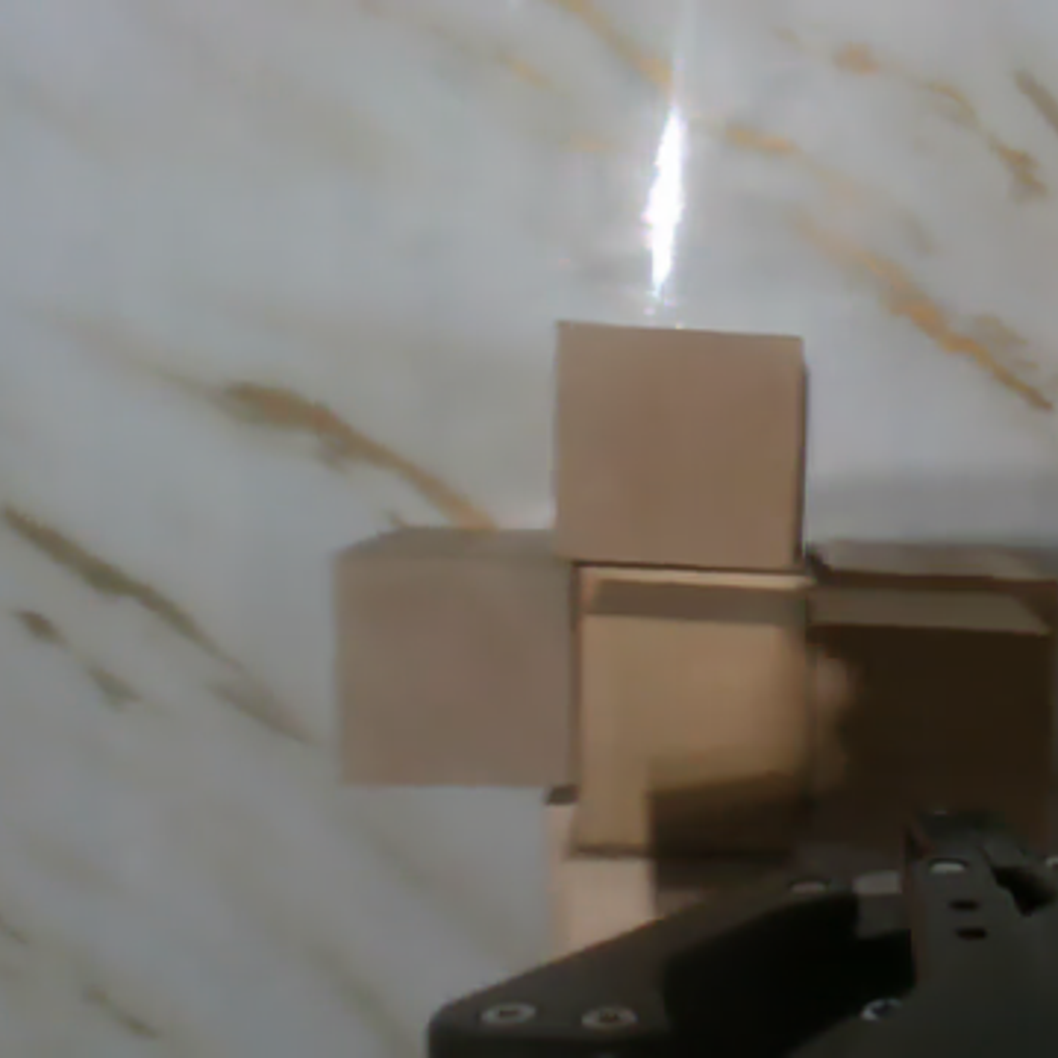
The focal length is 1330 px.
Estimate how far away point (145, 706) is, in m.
0.39
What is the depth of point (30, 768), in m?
0.39
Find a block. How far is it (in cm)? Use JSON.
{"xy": [683, 401], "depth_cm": 31.5}
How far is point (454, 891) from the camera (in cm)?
39.7
